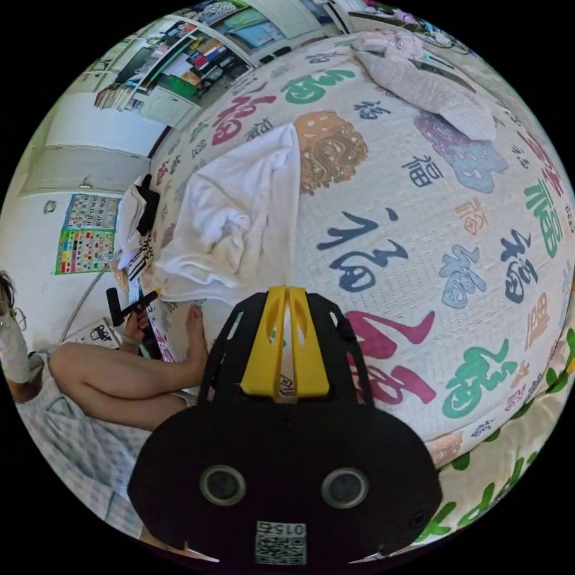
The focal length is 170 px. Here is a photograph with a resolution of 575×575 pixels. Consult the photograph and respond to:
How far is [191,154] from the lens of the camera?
0.376 meters

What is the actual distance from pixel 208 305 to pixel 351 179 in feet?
1.247

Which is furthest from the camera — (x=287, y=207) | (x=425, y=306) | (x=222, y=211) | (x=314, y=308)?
(x=222, y=211)

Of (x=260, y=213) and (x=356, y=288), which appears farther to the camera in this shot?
(x=260, y=213)

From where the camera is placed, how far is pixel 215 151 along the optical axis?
1.055 ft

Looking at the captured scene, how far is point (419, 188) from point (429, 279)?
127 mm

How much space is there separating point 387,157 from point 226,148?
354 mm

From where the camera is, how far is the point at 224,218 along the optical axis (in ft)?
1.004

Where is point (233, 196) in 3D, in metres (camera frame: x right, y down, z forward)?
(-0.105, -0.190, 0.297)

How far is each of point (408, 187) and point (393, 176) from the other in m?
0.026

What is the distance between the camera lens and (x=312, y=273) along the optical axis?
245 mm

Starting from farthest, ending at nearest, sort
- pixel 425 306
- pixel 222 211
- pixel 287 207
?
1. pixel 222 211
2. pixel 287 207
3. pixel 425 306

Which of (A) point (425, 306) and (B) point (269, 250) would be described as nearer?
(A) point (425, 306)

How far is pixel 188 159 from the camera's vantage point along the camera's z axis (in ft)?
1.255

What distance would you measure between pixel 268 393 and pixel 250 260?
0.262 metres

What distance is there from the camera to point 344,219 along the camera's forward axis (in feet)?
0.707

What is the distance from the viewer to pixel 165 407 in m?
0.276

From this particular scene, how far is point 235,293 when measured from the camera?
0.319 meters

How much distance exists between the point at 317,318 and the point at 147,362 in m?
0.472

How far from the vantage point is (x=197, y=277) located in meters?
0.342

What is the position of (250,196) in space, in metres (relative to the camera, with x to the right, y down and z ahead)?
(-0.065, -0.176, 0.280)

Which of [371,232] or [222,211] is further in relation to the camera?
[222,211]

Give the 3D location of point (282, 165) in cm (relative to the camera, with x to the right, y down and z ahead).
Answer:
(-0.6, -22.1, 24.8)
